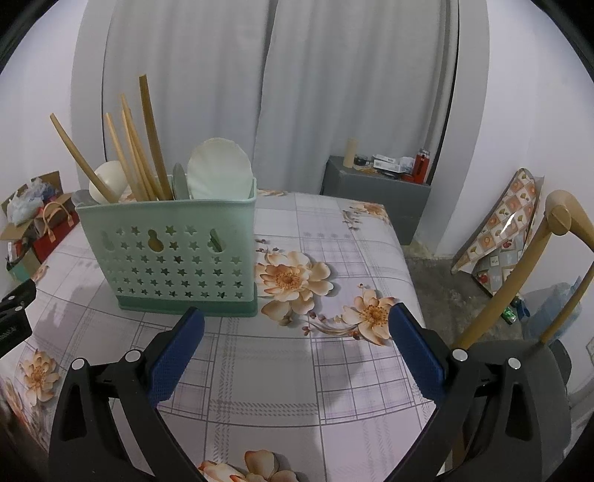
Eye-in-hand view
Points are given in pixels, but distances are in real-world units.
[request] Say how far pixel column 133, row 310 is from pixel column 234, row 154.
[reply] approx. 223 millimeters
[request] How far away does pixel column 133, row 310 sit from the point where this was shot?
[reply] approx. 225 millimeters
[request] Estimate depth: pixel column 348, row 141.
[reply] approx. 1043 millimeters
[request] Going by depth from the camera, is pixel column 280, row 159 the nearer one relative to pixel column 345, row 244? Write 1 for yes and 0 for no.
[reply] 0
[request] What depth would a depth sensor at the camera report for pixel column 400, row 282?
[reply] approx. 327 millimeters
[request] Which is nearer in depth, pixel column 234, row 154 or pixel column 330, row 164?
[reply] pixel column 234, row 154
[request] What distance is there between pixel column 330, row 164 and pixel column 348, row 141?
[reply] approx. 160 millimeters
